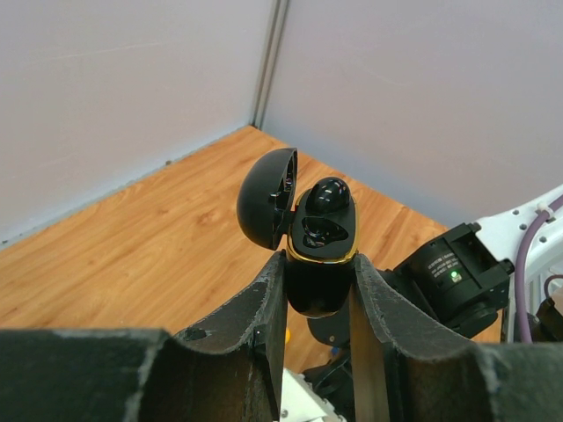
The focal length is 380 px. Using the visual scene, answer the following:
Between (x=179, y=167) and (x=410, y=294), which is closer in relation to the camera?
(x=410, y=294)

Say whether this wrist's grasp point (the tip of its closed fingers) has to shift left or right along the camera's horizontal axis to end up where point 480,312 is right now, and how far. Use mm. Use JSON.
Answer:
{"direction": "right", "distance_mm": 146}

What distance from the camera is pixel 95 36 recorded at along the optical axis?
0.551 meters

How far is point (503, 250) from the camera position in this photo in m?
0.300

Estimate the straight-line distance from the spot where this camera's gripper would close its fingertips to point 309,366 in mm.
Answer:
418

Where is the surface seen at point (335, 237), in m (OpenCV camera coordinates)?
(0.017, 0.008, 0.115)

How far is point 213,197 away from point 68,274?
280 millimetres

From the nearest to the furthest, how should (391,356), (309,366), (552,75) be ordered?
(391,356)
(309,366)
(552,75)

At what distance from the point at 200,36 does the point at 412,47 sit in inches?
16.70

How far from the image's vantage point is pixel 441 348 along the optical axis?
0.065 meters

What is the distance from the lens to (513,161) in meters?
0.762

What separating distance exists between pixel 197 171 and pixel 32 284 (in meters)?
0.357

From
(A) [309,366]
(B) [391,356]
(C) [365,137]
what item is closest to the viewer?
(B) [391,356]

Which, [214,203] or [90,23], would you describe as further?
[214,203]

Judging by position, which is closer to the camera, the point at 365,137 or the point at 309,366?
the point at 309,366

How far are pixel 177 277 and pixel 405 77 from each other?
2.020 feet

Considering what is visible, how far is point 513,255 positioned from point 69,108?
593 mm

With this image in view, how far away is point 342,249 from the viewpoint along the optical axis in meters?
0.112

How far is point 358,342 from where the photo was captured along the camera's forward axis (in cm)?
11.7

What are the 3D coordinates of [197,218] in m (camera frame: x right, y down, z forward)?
(-0.147, 0.014, 0.696)

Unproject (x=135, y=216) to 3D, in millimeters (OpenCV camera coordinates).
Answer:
(-243, 10, 668)

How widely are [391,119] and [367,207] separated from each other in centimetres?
21.6

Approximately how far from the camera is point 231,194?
771mm

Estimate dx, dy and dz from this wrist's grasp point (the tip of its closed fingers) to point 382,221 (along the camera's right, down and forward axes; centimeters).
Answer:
(20.6, 0.4, 66.8)

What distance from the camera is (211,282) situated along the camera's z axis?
59.5 centimetres

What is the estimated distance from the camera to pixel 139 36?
611 mm

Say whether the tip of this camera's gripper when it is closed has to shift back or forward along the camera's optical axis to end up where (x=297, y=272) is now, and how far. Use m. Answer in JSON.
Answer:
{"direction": "back", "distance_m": 0.033}
